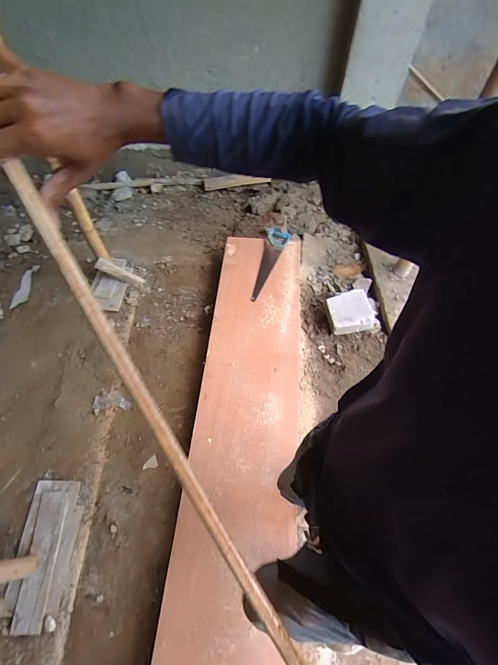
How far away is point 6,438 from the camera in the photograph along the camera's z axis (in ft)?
4.576

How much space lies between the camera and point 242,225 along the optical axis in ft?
7.042

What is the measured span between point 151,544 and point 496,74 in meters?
1.959

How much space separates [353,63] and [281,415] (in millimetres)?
1988

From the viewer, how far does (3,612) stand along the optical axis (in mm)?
1096

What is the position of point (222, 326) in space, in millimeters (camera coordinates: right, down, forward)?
(-126, -27, 1543)

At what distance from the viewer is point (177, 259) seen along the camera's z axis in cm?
195.8

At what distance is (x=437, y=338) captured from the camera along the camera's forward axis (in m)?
0.380

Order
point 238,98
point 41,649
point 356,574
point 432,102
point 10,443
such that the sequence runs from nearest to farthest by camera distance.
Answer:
1. point 238,98
2. point 356,574
3. point 41,649
4. point 10,443
5. point 432,102

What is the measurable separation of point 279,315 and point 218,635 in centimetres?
119.1

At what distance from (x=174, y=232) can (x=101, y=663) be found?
2.030 m

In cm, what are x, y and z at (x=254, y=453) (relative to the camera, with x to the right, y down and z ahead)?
(1.9, 45.8, 126.3)

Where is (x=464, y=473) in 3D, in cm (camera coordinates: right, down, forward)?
(23.6, 15.5, 37.1)

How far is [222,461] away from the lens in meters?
1.251

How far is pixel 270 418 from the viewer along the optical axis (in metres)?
1.330

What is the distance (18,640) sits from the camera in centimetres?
107.0

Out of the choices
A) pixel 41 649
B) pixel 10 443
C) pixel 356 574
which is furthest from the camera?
pixel 10 443

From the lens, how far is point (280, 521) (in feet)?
3.855

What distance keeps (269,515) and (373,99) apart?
2424 millimetres

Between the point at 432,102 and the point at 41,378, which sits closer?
the point at 41,378

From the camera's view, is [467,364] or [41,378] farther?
[41,378]

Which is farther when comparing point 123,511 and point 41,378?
point 41,378

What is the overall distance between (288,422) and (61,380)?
3.469ft
